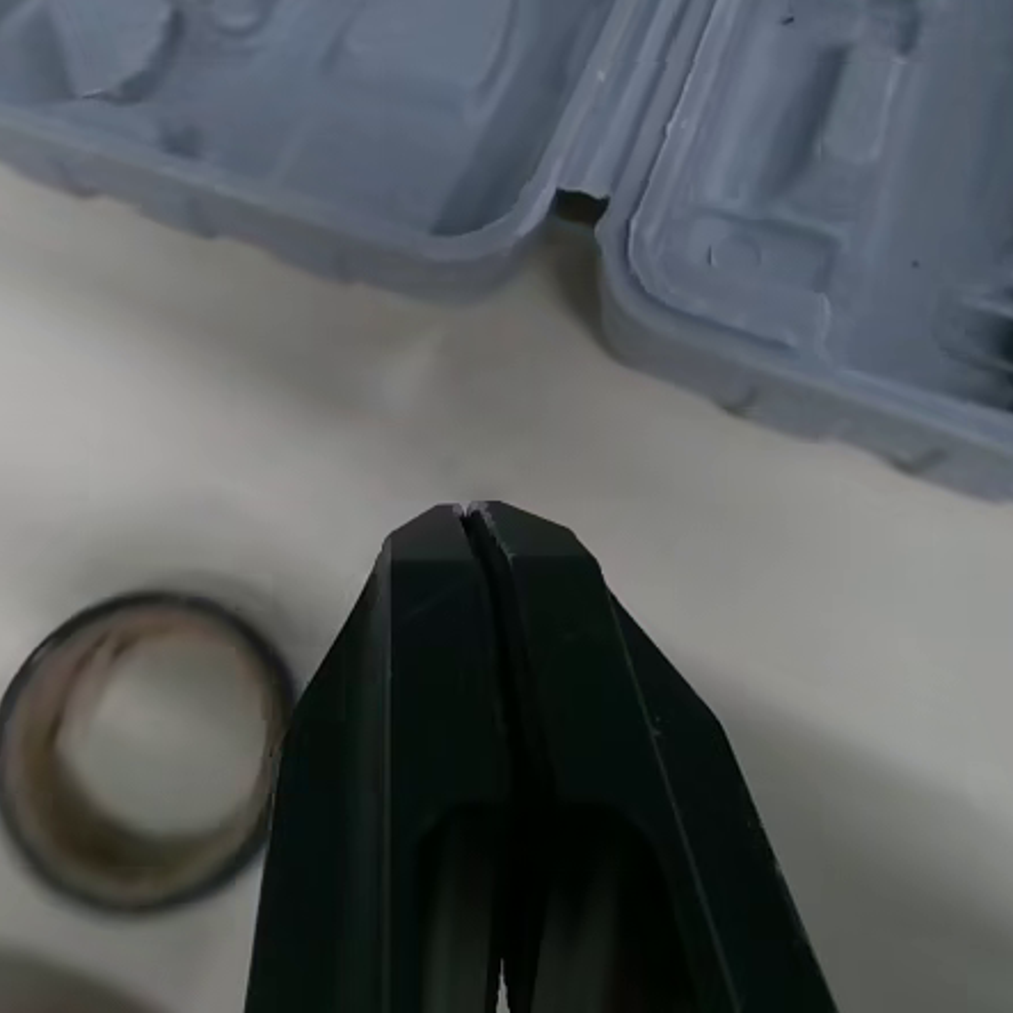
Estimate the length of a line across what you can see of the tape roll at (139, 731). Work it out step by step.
True span ≈ 4.4 cm
Opposite edges: (103, 911), (168, 592)
Span in the image = √((168 - 103)² + (911 - 592)²) = 326 px
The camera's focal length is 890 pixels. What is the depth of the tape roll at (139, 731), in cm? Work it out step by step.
Distance from the camera = focal length × true span / span in the image = 890 × 4.4 / 326 = 12.0 cm
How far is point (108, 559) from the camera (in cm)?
14.0
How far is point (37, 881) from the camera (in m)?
0.124
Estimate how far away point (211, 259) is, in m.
0.159
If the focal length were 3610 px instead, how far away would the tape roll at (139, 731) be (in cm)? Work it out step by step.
Distance from the camera = focal length × true span / span in the image = 3610 × 4.4 / 326 = 48.7 cm
